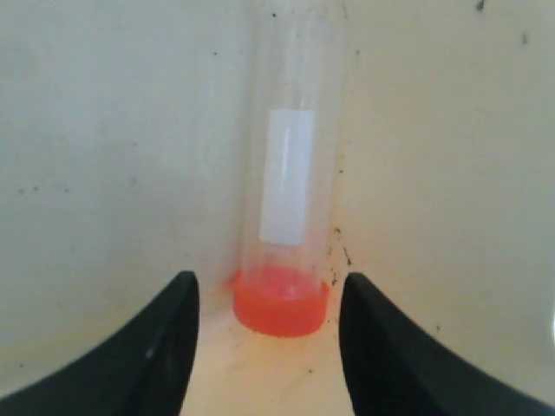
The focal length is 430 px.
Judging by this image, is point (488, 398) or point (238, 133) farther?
point (238, 133)

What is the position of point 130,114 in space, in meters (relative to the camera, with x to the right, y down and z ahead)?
(-0.040, -0.020, 0.118)

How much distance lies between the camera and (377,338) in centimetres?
8.8

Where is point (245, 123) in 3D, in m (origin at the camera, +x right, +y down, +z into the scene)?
(-0.010, -0.021, 0.138)

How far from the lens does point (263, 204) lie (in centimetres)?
14.7

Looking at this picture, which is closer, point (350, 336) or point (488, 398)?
point (488, 398)

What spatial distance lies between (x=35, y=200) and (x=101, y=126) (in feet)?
0.082

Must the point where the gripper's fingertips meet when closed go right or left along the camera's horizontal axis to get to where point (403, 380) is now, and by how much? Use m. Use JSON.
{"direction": "right", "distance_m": 0.022}

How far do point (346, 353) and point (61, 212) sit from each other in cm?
8.5

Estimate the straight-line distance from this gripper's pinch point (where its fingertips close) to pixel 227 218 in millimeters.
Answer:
35

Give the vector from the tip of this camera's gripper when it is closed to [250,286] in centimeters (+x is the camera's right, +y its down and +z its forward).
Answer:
(-0.8, 0.2, 2.6)

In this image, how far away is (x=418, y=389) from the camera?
6.5cm

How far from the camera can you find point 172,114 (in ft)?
0.407

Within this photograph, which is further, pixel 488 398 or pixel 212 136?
pixel 212 136

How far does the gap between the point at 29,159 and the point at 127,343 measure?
0.183 ft

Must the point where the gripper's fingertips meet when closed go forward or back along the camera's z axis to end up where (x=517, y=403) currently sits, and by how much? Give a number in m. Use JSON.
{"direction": "back", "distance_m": 0.060}

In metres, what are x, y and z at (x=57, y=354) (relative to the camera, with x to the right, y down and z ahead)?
(-0.062, 0.046, 0.121)

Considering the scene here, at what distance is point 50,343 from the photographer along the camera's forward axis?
119 mm

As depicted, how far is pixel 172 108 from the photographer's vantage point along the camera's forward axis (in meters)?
0.124

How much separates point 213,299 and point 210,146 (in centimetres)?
5.2

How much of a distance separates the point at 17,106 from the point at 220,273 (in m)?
0.077

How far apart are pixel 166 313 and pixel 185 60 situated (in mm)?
70

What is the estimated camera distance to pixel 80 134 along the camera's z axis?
0.112m

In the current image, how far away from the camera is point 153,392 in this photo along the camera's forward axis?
0.074m

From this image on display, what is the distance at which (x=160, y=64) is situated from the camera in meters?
0.119
